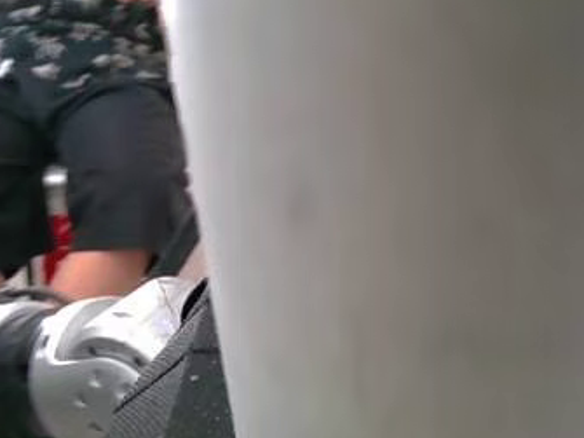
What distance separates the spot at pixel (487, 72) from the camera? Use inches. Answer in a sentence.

The camera is separated from the spot at pixel (487, 72) by 1.7 inches.

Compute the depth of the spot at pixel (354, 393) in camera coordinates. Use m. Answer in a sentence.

The distance from the camera to the spot at pixel (354, 393) is 0.056 meters.

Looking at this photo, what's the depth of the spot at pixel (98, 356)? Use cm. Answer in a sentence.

Measured from the camera, the spot at pixel (98, 356) is 31.4 centimeters away.

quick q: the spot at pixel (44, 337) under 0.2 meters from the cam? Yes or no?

no

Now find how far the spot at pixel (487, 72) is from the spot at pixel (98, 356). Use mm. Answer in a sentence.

The straight-line distance between the spot at pixel (98, 356) and the spot at pixel (487, 72) is 295 millimeters.

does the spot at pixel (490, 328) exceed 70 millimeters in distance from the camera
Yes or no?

no

